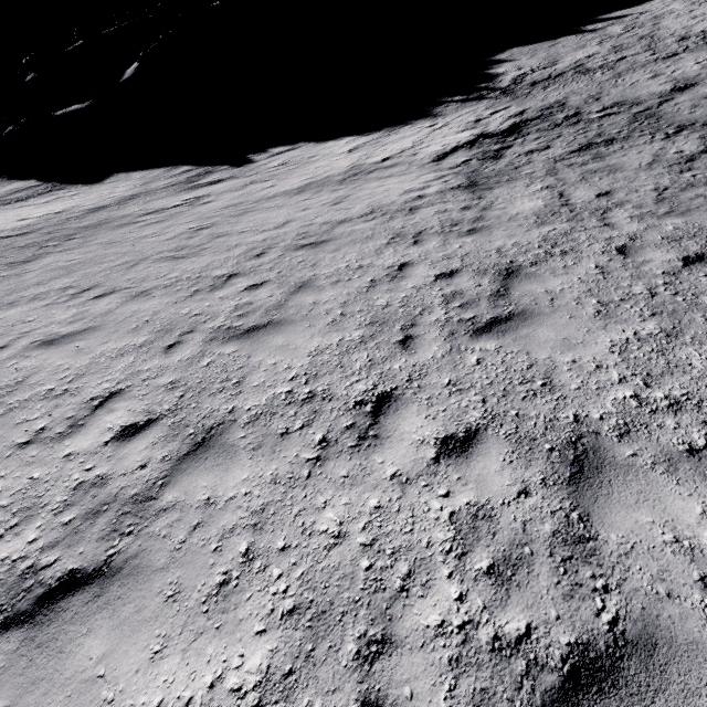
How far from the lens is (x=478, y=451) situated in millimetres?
3660

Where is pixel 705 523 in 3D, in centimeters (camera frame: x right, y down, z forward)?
(283, 136, 284)

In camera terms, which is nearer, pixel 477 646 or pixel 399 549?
pixel 477 646

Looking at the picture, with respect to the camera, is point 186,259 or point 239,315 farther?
point 186,259

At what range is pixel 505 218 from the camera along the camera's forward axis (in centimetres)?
901

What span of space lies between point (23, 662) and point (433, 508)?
3.44m

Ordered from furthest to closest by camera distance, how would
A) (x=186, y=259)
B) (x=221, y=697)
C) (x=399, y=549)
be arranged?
1. (x=186, y=259)
2. (x=399, y=549)
3. (x=221, y=697)

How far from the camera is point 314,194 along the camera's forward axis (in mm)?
14328

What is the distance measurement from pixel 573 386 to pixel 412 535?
267 centimetres

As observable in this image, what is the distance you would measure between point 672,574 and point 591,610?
2.28 feet

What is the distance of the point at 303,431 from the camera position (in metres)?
4.22

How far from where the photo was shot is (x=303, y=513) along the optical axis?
3.38m

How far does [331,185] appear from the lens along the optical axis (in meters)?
15.2

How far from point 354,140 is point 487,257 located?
1806 cm

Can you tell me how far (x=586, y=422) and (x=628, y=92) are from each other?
2118cm

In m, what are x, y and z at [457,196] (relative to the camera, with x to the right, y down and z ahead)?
(3.30, -4.97, 11.16)

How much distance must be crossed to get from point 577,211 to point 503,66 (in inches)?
1061

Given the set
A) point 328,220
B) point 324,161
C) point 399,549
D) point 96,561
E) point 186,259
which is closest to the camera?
point 399,549

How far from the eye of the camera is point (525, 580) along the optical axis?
2674 millimetres

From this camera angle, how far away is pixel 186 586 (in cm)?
299

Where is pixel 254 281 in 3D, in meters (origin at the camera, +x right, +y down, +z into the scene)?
(-2.27, -1.66, 8.13)

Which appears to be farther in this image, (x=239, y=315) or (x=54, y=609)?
(x=239, y=315)

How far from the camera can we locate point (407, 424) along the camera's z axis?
407cm
